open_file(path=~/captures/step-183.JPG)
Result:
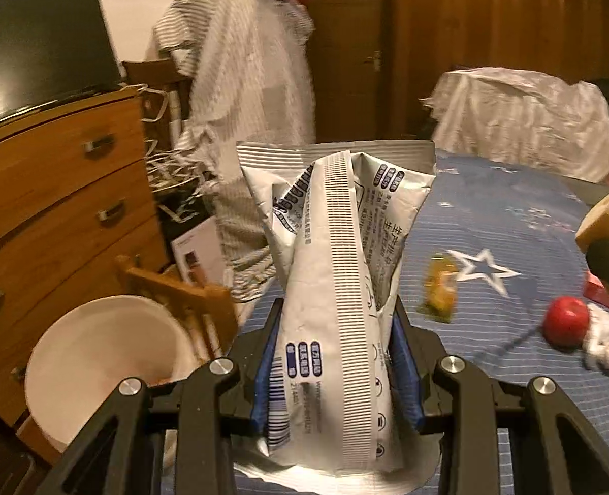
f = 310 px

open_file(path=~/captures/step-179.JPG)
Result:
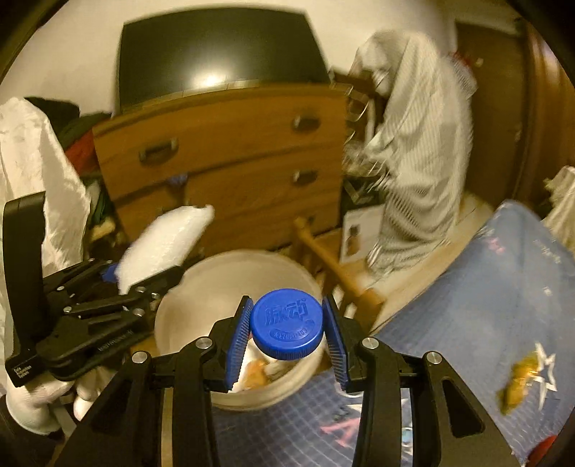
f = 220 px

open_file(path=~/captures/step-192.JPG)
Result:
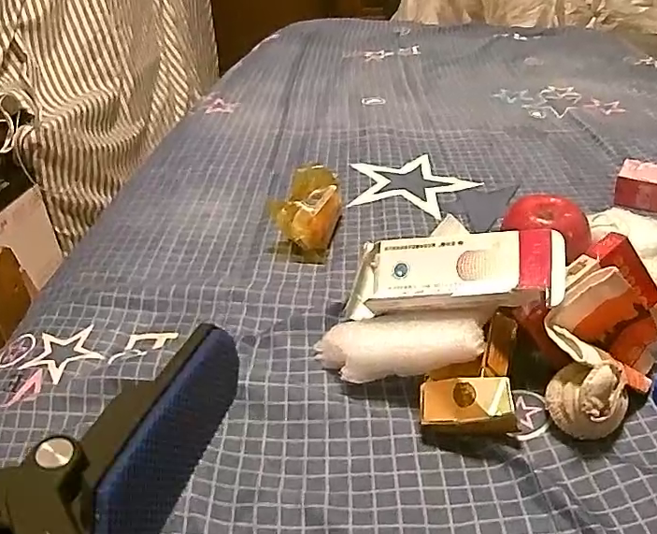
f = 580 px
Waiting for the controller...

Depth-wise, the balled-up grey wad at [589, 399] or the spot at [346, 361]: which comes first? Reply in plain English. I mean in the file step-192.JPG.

From the camera's viewpoint, the closer of the balled-up grey wad at [589, 399] and the spot at [346, 361] is the balled-up grey wad at [589, 399].

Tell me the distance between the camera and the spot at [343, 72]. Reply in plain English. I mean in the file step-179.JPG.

Relative to the camera, the spot at [343, 72] sits at a depth of 0.843 meters.

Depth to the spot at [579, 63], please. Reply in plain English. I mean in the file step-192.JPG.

Relative to the camera, the spot at [579, 63] sits at a depth of 1.009 meters.

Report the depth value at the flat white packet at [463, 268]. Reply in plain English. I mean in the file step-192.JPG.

The distance from the camera to the flat white packet at [463, 268] is 0.374 meters.

